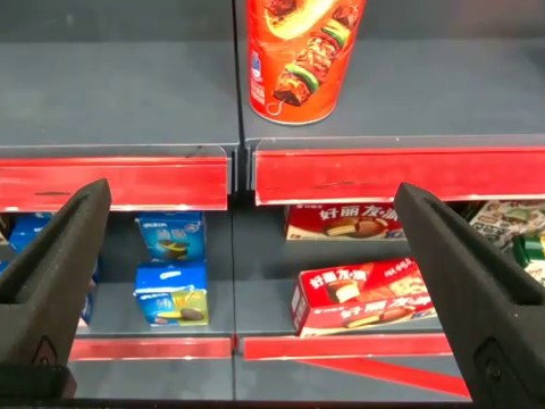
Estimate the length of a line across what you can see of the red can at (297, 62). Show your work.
Actual size ≈ 6.7 cm
Endpoints: (249, 62), (349, 62)
Size in pixels = 349 - 249 = 100 px
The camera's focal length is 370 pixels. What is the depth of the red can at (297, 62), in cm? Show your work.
Distance from the camera = focal length × actual size / size in pixels = 370 × 6.7 / 100 = 24.8 cm
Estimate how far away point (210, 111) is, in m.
0.285
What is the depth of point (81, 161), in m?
0.258
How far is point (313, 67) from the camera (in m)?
0.240
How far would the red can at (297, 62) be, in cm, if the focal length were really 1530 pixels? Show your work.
Distance from the camera = focal length × actual size / size in pixels = 1530 × 6.7 / 100 = 102.5 cm
